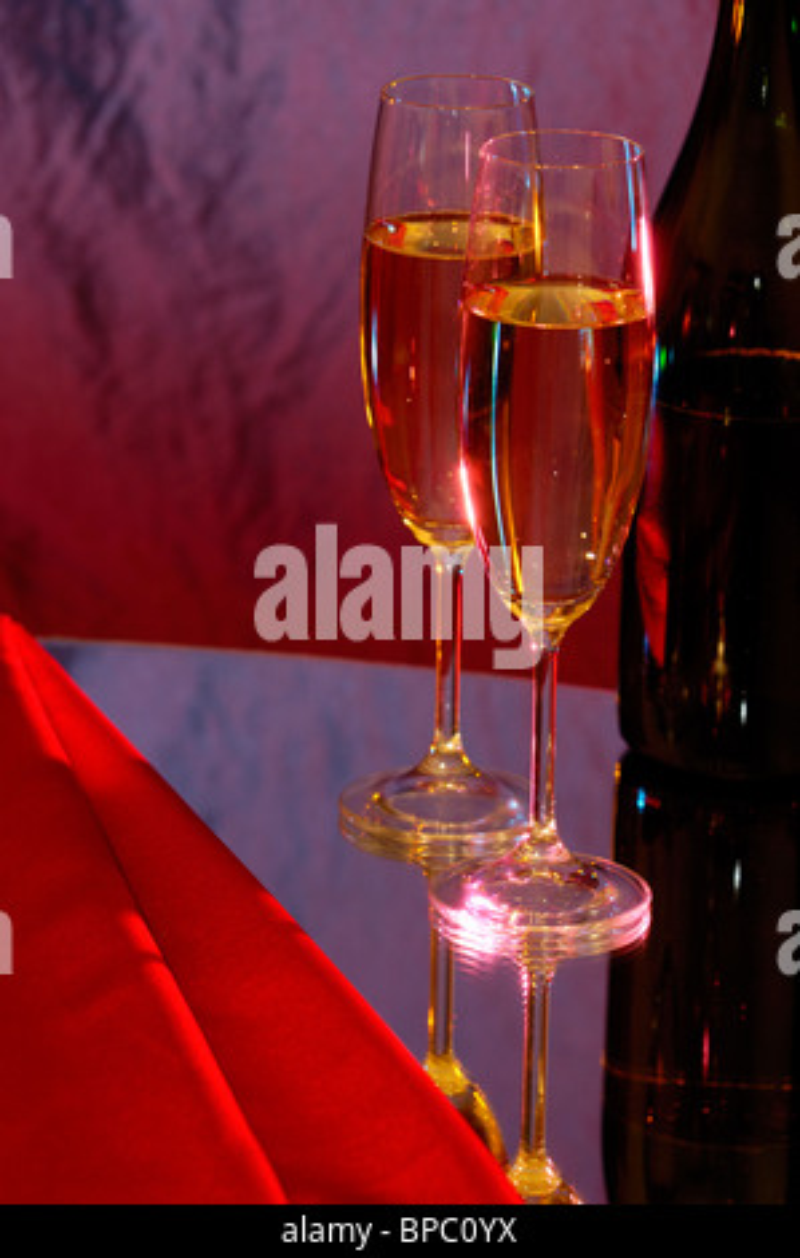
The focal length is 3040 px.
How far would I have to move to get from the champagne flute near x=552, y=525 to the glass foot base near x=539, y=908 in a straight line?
3.7 in.
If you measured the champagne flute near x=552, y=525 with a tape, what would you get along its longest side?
9.6 in.
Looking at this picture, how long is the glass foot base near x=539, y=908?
2.0 in.
